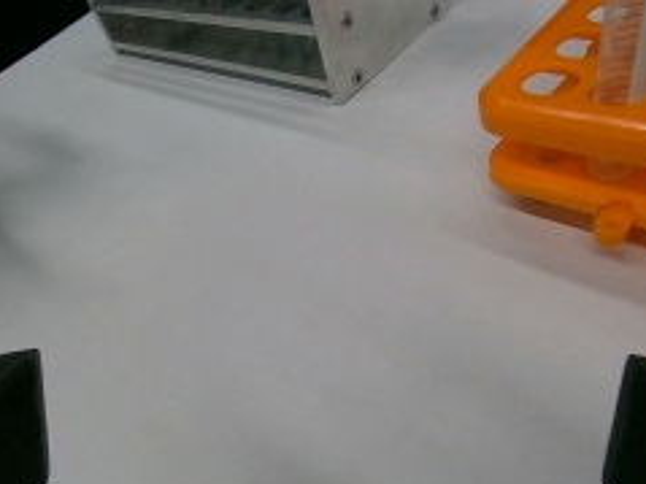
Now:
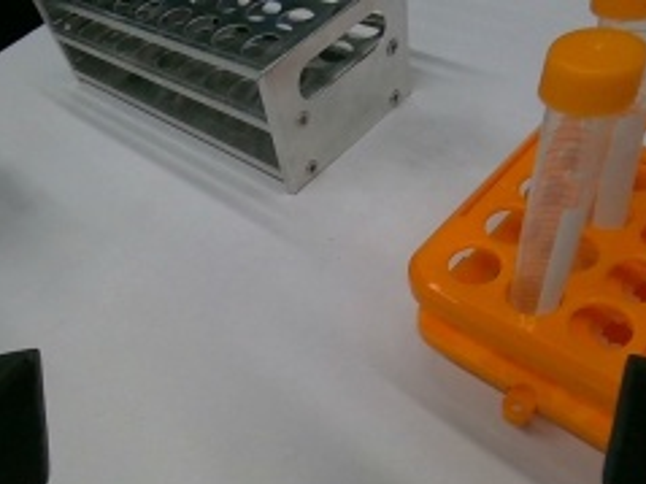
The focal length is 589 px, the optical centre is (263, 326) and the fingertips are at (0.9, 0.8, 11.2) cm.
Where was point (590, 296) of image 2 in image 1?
out of view
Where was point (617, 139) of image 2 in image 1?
out of view
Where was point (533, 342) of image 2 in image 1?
[628, 128]
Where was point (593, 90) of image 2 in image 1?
out of view
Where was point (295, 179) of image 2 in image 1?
[342, 89]
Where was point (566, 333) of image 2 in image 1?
out of view
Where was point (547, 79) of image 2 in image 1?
out of view
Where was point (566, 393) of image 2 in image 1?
out of view
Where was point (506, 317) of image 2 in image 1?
[594, 113]
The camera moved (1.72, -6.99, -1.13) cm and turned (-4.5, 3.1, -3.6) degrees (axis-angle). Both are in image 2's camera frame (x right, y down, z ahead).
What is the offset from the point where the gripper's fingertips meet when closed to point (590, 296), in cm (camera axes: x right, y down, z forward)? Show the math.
Same point in image 1: out of view, so can't triangulate
Depth by eye ≈ 18.7 cm
Right of the camera = (x - centre x) * depth / focal length = (590 - 263) * 18.7 / 589 = 10.4 cm
Down from the camera = (y - centre y) * depth / focal length = (296 - 326) * 18.7 / 589 = -1.0 cm
From the fingertips = (right, down, depth) - fingertips = (10.4, -1.0, 18.7) - (0.9, 0.8, 11.2) = (9.5, -1.8, 7.5) cm
Would closing now pinch that exact spot? no
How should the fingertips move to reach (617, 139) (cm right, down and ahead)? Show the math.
Same point in image 1: out of view, so can't triangulate
Depth by eye ≈ 17.6 cm
Right of the camera ≈ 10.7 cm
Down from the camera ≈ -5.7 cm
From the fingertips = (right, down, depth) - fingertips = (10.7, -5.7, 17.6) - (0.9, 0.8, 11.2) = (9.8, -6.5, 6.4) cm
Would closing now pinch that exact spot? no
